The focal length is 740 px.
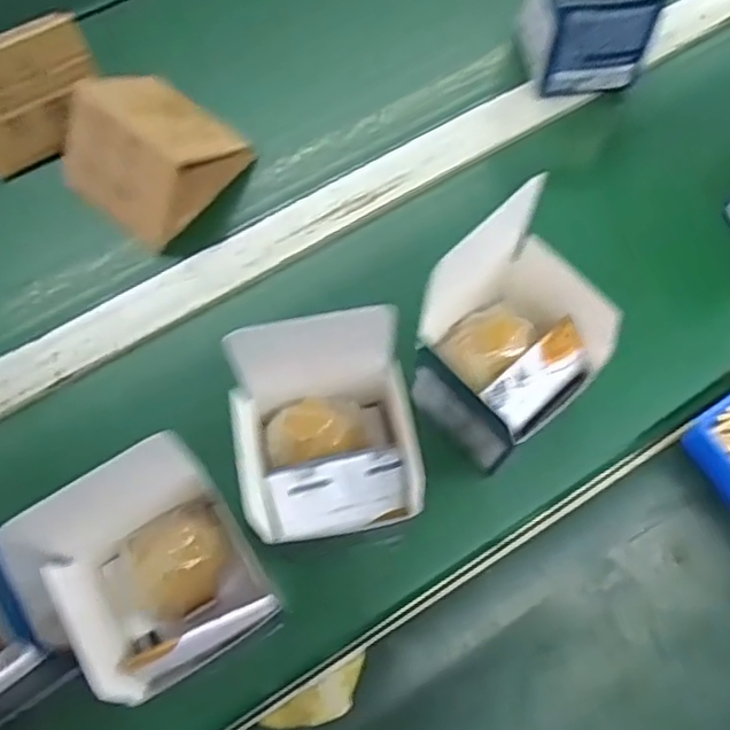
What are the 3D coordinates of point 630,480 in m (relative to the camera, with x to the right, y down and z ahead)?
(0.178, 0.077, 0.494)

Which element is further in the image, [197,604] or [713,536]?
[713,536]

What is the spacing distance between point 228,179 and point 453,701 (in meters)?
0.398

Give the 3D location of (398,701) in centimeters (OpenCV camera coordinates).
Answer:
(2.1, 20.6, 45.2)

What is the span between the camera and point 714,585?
469mm

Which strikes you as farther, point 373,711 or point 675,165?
point 675,165

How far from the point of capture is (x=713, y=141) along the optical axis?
585 mm

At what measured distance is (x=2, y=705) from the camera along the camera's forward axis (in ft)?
1.468

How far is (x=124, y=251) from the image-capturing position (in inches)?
22.41

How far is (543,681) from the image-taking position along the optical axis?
17.62 inches

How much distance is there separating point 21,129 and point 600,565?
0.517 metres

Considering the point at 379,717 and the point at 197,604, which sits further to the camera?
the point at 379,717

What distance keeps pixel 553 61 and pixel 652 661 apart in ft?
1.432

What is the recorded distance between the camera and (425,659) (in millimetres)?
460

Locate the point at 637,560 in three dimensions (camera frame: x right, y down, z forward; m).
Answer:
(0.175, 0.126, 0.474)

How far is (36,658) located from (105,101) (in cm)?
35.9

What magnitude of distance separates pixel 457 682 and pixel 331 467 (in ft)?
0.537

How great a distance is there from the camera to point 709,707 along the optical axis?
0.441 m

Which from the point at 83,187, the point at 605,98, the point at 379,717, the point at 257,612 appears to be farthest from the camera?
the point at 605,98

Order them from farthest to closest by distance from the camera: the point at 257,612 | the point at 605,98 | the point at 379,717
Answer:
the point at 605,98, the point at 379,717, the point at 257,612

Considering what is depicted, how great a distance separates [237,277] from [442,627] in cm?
27.9

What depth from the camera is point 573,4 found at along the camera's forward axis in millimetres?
532

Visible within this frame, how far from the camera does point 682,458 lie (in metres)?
0.496
